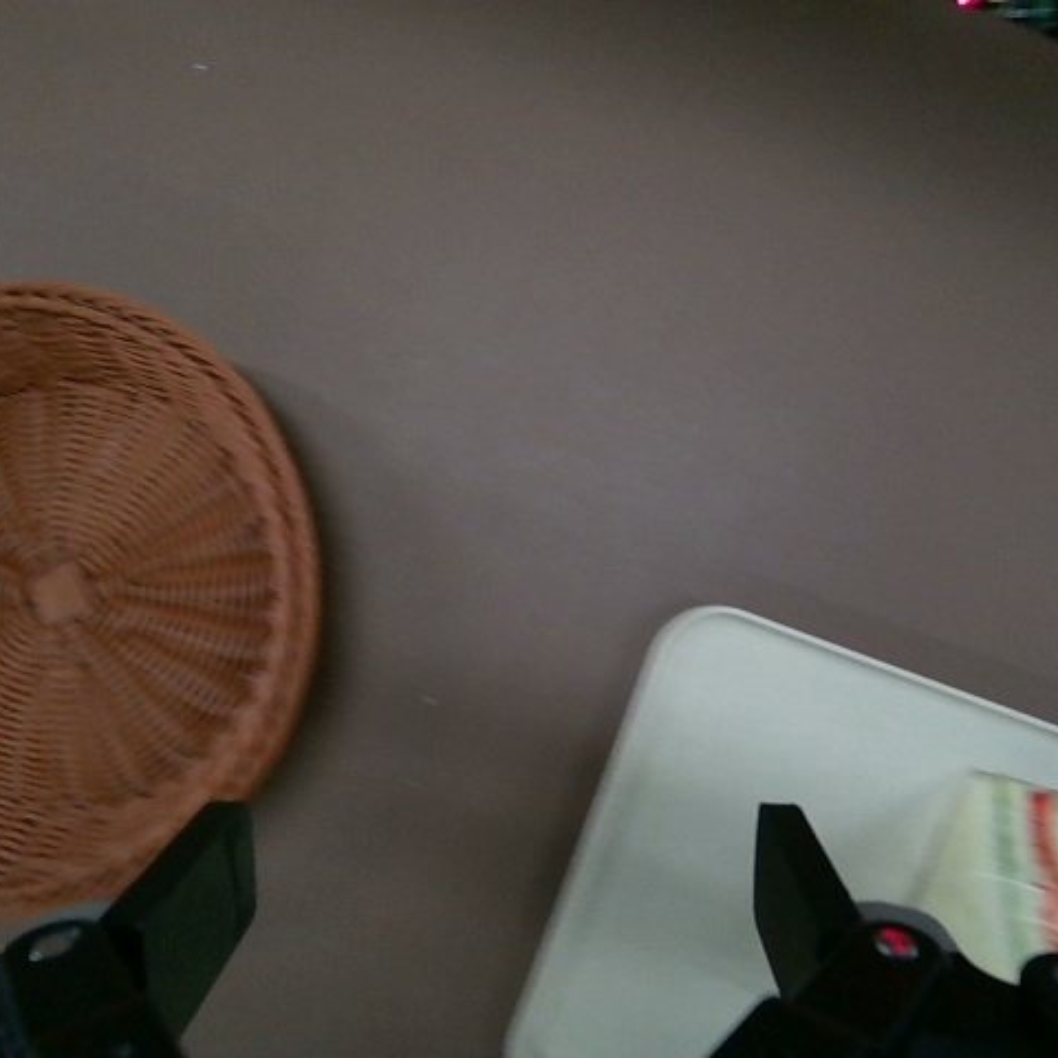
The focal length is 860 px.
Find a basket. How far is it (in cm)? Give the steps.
Location: (62, 585)
Edges: (91, 289), (91, 900)
Apparent size = 900 - 289 = 611 px
Real size ≈ 27.9 cm
Distance from the camera = focal length · real size / apparent size = 860 · 27.9 / 611 = 39.3 cm
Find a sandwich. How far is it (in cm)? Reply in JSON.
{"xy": [1010, 862], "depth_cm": 37.1}
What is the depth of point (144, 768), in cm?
42.3
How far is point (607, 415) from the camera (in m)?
0.436
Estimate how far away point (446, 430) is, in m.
0.440
